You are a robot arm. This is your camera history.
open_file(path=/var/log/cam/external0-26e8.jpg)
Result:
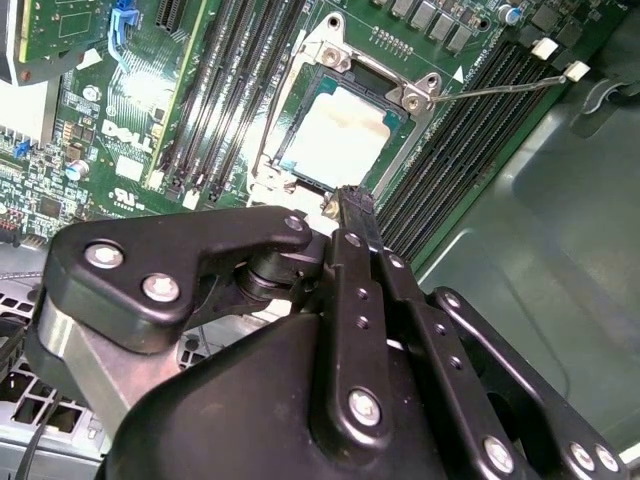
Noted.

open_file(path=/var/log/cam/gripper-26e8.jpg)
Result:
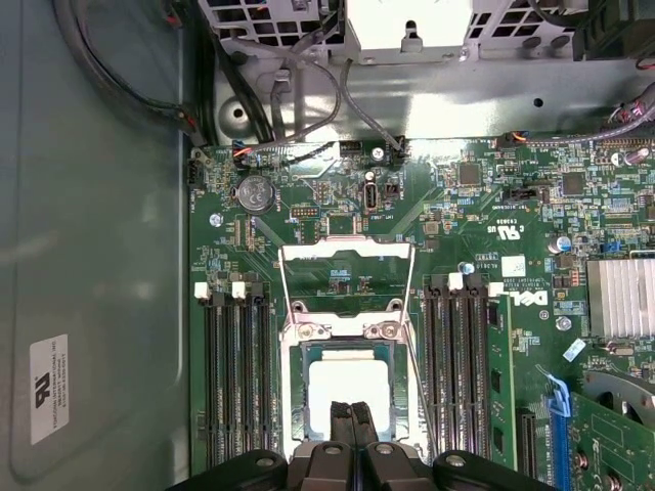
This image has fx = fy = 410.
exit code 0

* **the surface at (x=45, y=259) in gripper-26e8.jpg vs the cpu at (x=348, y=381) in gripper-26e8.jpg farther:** cpu at (x=348, y=381) in gripper-26e8.jpg
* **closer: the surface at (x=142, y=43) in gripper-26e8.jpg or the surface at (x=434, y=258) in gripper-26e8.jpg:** surface at (x=142, y=43) in gripper-26e8.jpg
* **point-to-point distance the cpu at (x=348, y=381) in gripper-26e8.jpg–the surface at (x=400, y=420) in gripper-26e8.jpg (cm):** 3.8
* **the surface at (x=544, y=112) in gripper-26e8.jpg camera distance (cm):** 24.5
